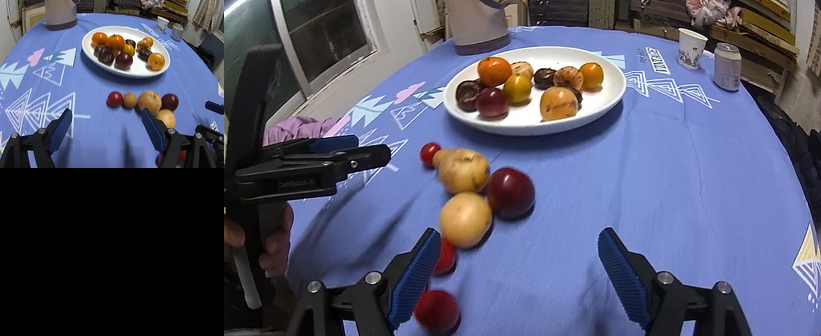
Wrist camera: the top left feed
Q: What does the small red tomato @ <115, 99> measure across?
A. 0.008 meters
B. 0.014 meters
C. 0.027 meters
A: C
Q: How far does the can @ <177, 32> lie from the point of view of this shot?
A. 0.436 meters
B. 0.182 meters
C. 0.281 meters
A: A
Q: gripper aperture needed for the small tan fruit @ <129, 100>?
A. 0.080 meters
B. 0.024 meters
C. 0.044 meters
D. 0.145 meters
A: B
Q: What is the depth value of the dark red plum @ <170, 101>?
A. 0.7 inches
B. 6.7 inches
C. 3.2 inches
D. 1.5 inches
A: B
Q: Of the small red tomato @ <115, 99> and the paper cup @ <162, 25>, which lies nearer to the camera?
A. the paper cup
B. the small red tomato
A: B
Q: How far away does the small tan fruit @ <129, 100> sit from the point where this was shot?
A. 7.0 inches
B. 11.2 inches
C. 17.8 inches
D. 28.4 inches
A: A
